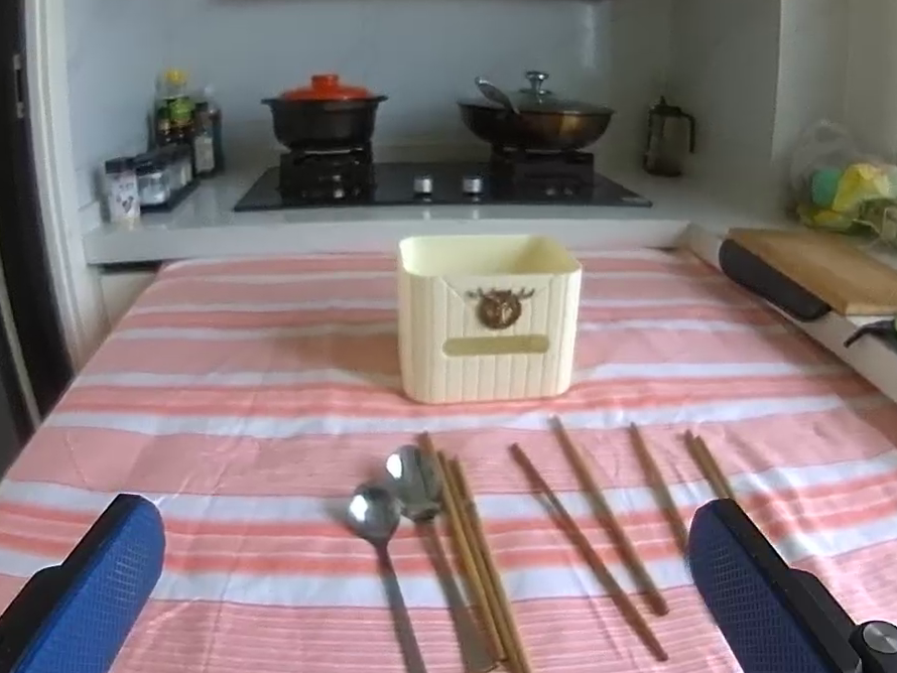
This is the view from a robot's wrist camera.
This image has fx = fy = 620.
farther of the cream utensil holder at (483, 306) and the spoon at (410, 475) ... The cream utensil holder.
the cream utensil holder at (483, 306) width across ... 15.9 centimeters.
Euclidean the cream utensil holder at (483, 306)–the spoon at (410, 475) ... 16.3 centimeters.
